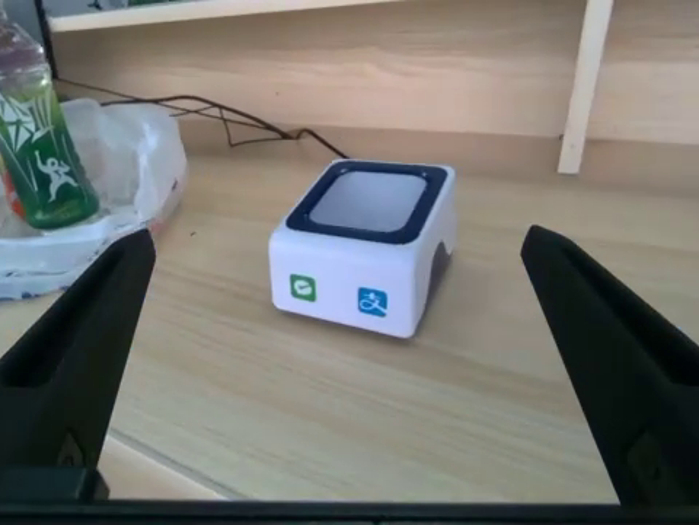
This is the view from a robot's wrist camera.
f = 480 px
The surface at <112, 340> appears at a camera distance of 0.091 m.
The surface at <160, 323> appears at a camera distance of 0.333 m.
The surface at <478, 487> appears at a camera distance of 0.217 m.
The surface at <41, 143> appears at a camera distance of 0.403 m.
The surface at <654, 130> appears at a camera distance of 0.523 m.
